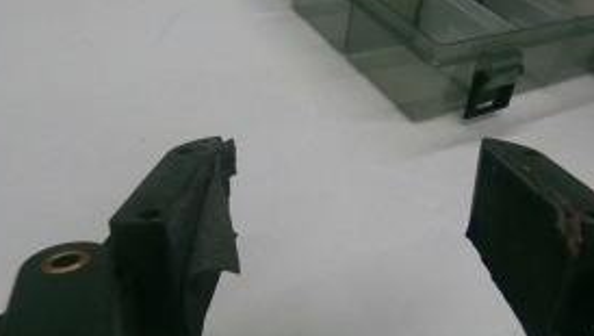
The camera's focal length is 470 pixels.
In this image, the point at (291, 11) is behind the point at (380, 202) by roughly 13.9 cm.
The scene depth at the box @ (473, 18) is 30.9 cm.
Comparing the point at (76, 159) and the point at (152, 276), the smaller distance from the camera belongs to the point at (152, 276).
The actual distance between the point at (519, 33) and the box @ (473, 18) is close to 4.5 cm.
From where the picture was taken, the point at (519, 33) is about 27.1 cm away.
